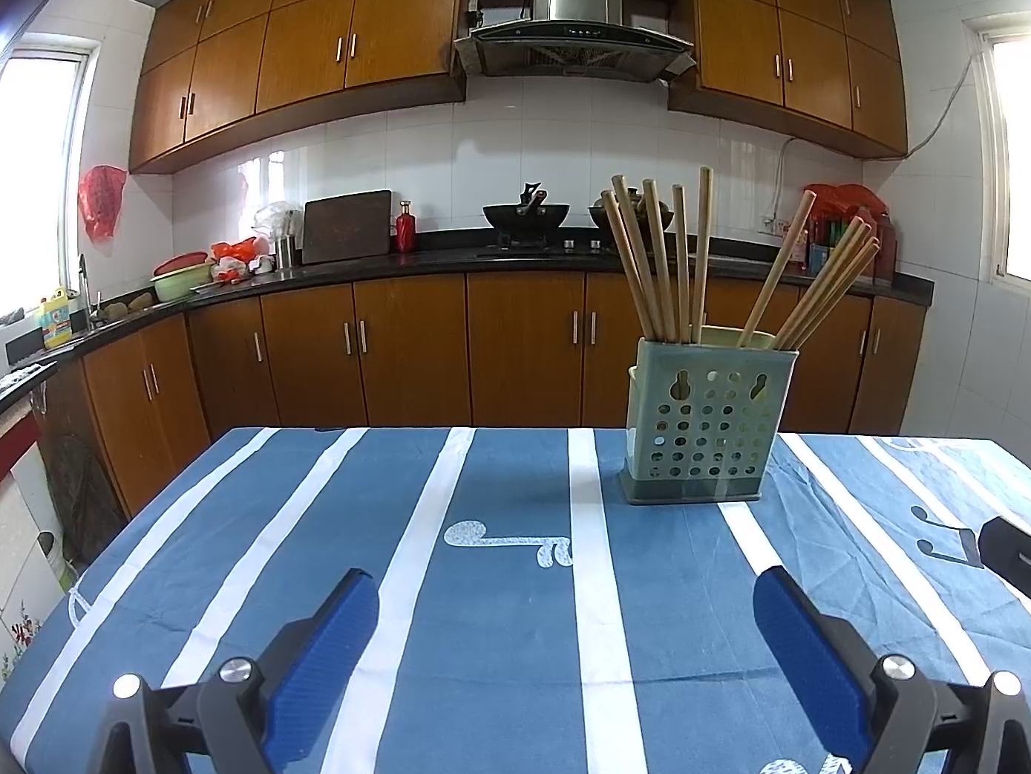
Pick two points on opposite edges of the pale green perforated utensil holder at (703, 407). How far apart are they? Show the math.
Real span: about 15.8 cm
Edges: (701, 501), (716, 327)
Span in the image = sqrt((716 - 701)^2 + (501 - 327)^2) = 175 px
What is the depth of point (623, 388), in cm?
159.3
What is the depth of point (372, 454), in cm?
46.1
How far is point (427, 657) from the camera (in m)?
0.241
